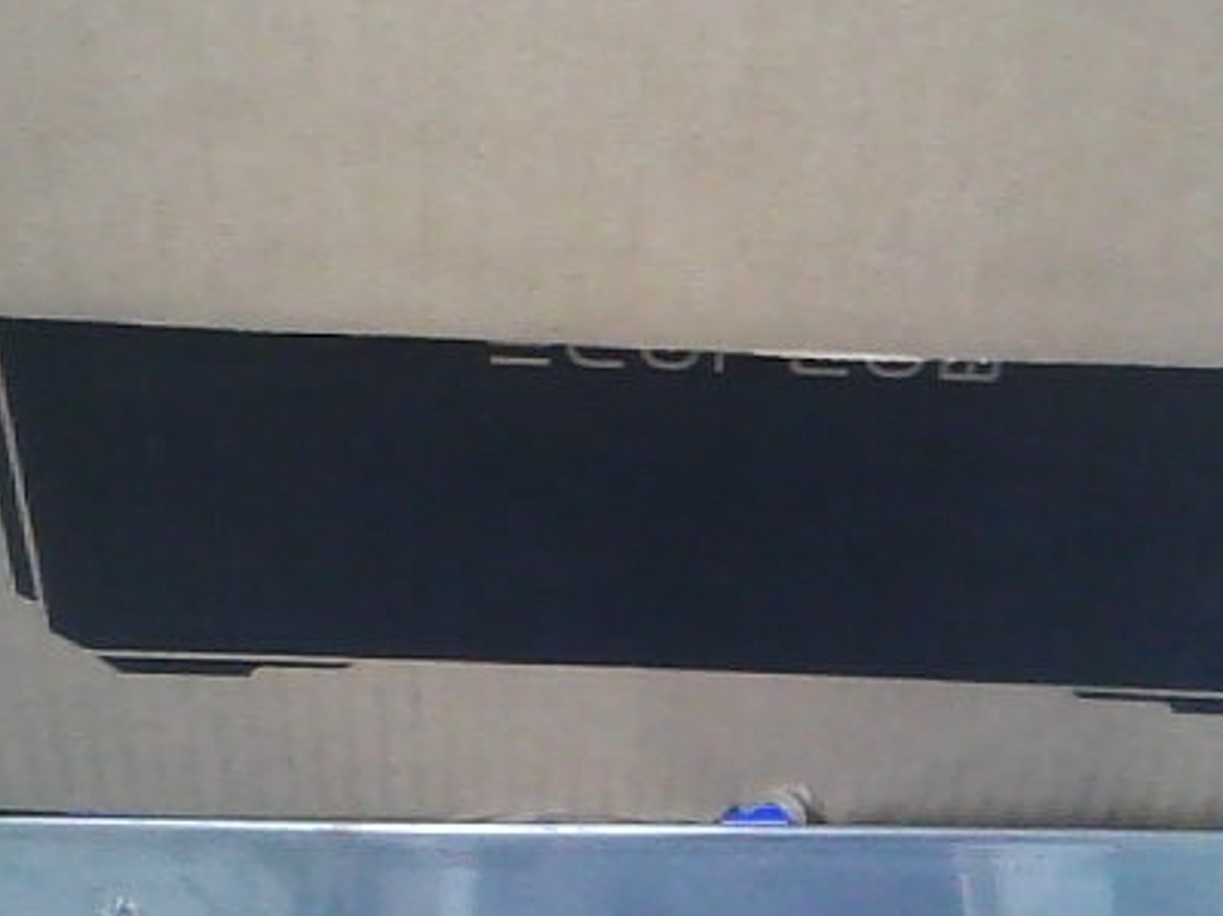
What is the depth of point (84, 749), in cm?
29.2
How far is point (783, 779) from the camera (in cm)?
29.4
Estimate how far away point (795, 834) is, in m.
0.298
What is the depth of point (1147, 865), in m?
0.296
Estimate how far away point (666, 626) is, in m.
0.276
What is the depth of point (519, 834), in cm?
29.9
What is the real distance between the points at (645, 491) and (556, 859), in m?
0.088
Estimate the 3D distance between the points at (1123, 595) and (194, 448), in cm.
16.6
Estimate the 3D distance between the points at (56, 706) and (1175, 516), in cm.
20.8
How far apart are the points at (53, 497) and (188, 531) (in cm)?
2.4
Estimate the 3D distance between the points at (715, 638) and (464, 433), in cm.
6.2
